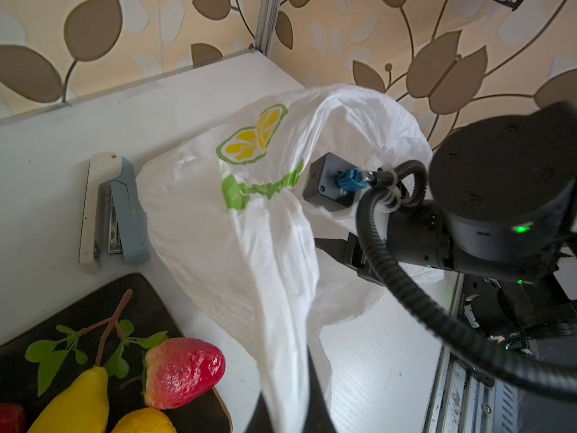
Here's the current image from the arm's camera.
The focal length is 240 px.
camera depth of point 295,414:
6.0 centimeters
point 518,80 camera distance:
45.9 centimeters
point 354,268 depth (from camera):
22.3 centimeters
direct distance point 295,414–point 523,41:
65.9 centimeters
distance camera to point 523,41:
42.8 centimeters
point 44,91 distance from lens:
40.2 centimeters
est. distance point 456,392 to point 354,268:
29.5 centimeters
